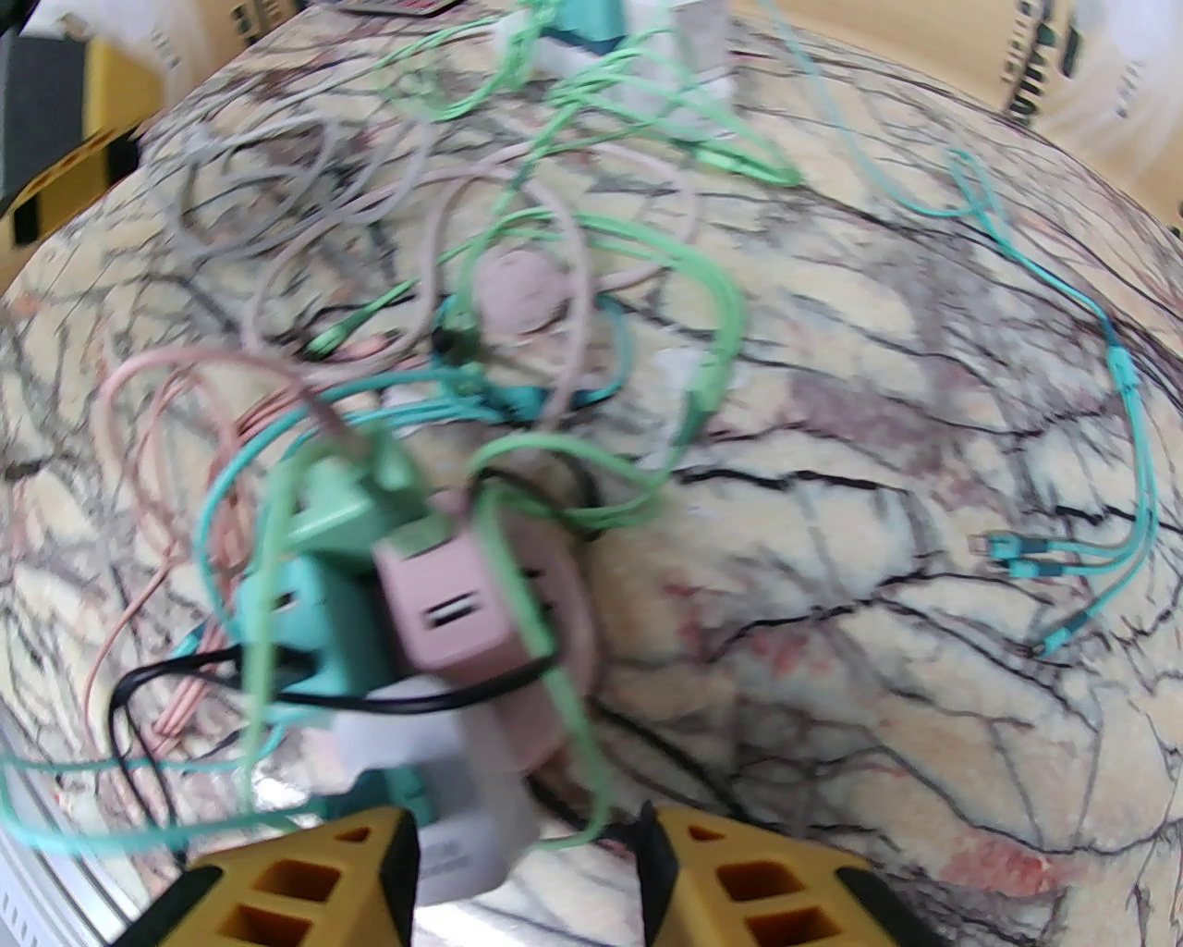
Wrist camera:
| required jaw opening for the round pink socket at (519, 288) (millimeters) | 37 |
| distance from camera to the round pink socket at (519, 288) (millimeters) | 235 |
